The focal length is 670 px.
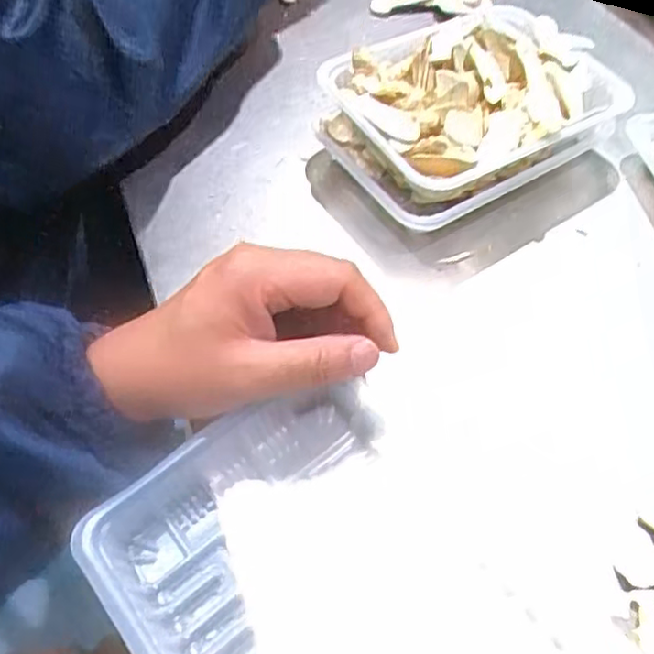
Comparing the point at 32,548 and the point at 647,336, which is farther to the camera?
the point at 647,336

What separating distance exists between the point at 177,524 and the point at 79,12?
0.262 meters

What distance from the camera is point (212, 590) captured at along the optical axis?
287mm

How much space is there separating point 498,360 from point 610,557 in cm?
11.3

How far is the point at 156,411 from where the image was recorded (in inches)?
12.11

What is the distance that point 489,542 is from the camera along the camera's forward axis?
293 mm

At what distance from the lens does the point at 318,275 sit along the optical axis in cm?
29.8

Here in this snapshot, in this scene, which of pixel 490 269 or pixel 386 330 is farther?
pixel 490 269

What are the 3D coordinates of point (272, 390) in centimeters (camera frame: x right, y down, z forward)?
(-2.5, 2.9, 30.0)

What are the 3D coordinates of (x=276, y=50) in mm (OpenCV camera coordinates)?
(-41, -221, 534)

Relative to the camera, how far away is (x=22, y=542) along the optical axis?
312 mm

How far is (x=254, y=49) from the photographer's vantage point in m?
0.526

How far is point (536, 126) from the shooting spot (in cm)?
39.1

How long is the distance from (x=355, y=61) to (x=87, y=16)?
162mm

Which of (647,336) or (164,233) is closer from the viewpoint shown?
(647,336)

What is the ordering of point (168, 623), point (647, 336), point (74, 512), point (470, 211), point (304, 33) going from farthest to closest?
point (304, 33)
point (470, 211)
point (647, 336)
point (74, 512)
point (168, 623)

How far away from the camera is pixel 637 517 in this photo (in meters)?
0.295

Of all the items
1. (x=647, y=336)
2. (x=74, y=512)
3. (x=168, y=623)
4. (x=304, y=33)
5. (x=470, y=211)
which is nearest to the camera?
(x=168, y=623)

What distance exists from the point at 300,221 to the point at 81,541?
0.766ft

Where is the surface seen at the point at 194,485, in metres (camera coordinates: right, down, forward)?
(-0.061, 0.074, 0.309)

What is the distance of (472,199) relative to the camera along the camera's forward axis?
38.7 cm

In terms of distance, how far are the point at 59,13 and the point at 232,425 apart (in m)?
0.230

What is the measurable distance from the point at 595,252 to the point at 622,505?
0.508 feet
